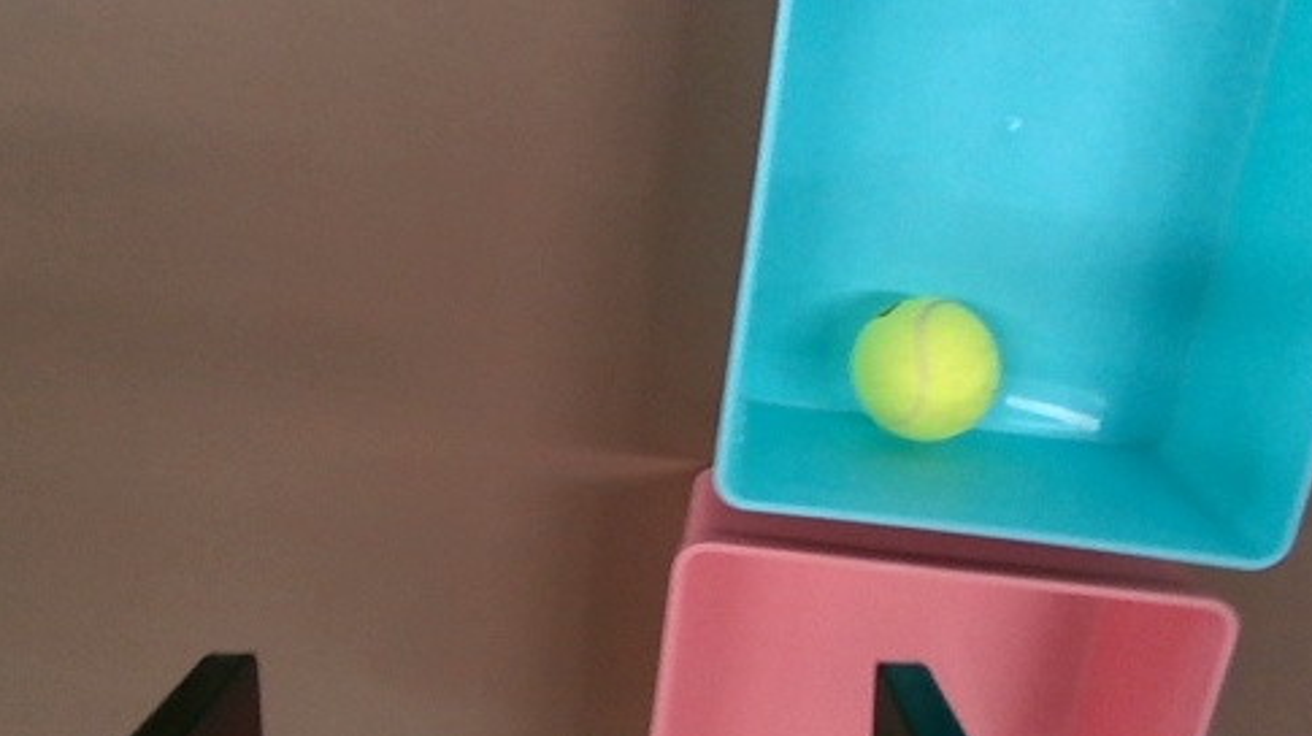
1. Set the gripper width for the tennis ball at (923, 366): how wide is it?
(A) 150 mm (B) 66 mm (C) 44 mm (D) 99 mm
B
